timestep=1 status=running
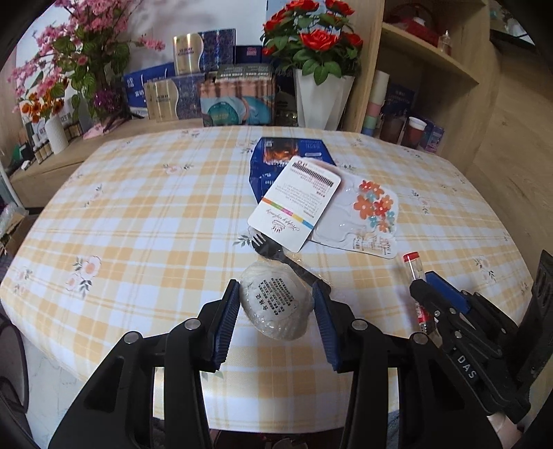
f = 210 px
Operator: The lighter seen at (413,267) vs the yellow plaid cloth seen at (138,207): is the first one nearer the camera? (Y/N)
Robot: Y.
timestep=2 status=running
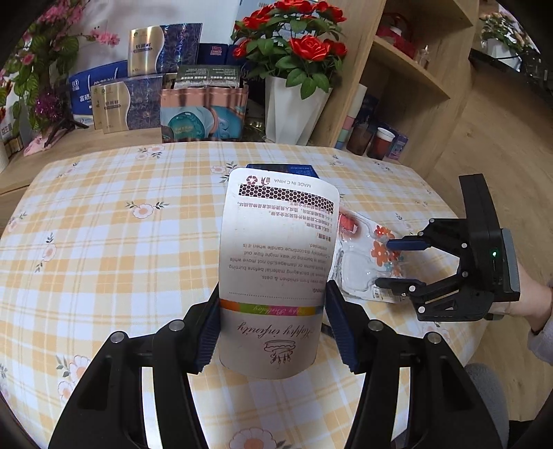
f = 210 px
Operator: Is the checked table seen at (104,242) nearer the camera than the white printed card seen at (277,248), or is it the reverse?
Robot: white printed card
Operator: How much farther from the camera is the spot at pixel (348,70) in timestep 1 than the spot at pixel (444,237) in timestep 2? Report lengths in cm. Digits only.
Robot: 22.6
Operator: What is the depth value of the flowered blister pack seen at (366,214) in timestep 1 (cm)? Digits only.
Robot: 26.5
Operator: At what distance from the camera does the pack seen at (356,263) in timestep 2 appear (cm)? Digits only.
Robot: 24.5
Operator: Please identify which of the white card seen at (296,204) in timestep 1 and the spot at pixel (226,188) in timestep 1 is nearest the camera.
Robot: white card seen at (296,204) in timestep 1
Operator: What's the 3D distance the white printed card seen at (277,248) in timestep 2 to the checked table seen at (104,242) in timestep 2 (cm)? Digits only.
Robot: 24.5
